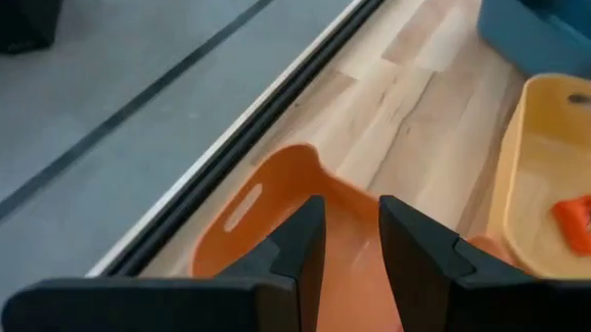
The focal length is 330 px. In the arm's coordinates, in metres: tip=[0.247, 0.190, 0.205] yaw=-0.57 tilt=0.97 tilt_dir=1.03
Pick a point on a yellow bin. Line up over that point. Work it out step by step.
Yellow bin: at (573, 154)
Spot straight below the gripper: (346, 317)
Gap right in the picture ≈ 0.252 m
Gap up in the picture ≈ 0.158 m
Picture right, in the arm's axes = (cos(yaw), sin(yaw)) = (cos(-0.57), sin(-0.57)) = (0.842, -0.540)
Picture up, in the arm's axes = (-sin(yaw), cos(yaw)) = (0.540, 0.842)
Move = gap right × picture right + gap up × picture up = 0.252 × (0.842, -0.540) + 0.158 × (0.540, 0.842) = (0.298, -0.003) m
New position = tip + move = (0.247, 0.190) + (0.298, -0.003) = (0.545, 0.187) m
Distance to move = √(0.298² + (-0.003)²) = 0.298 m
Lined up to begin with (within 0.02 m)? 0.298 ≥ 0.02, so no
